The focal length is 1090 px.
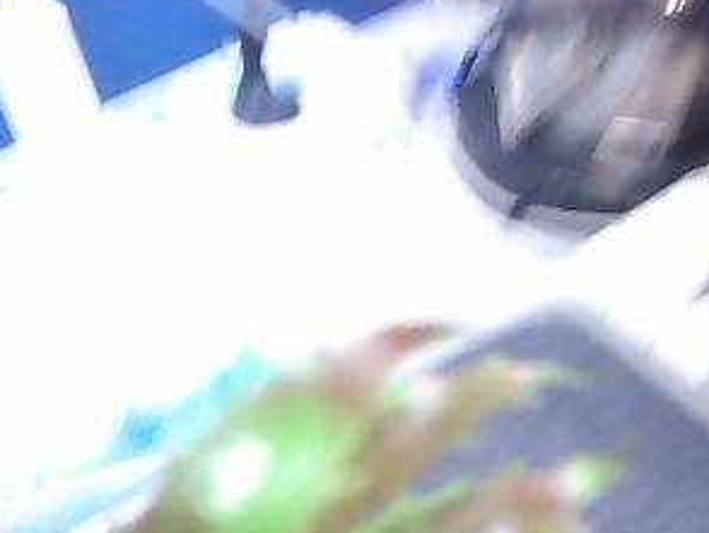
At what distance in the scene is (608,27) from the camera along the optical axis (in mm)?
412

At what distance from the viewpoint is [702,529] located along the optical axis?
307 millimetres

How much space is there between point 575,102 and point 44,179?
0.805 feet

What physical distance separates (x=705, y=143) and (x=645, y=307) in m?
0.088

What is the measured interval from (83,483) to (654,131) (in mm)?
251

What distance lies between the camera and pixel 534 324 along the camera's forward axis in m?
0.388

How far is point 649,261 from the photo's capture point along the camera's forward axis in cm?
39.2

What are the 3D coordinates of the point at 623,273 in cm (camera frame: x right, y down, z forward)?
(9.5, 0.3, 39.2)

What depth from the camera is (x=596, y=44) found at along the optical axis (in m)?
0.419

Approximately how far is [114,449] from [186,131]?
201 mm

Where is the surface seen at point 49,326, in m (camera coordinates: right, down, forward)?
(-0.111, 0.022, 0.397)

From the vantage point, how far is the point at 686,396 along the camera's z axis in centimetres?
34.4

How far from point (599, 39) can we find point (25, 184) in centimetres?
26.8

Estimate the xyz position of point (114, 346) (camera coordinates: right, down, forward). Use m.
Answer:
(-0.085, 0.028, 0.387)

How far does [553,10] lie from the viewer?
42.9cm

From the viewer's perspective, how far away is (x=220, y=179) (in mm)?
488

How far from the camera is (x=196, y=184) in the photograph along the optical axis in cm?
48.7
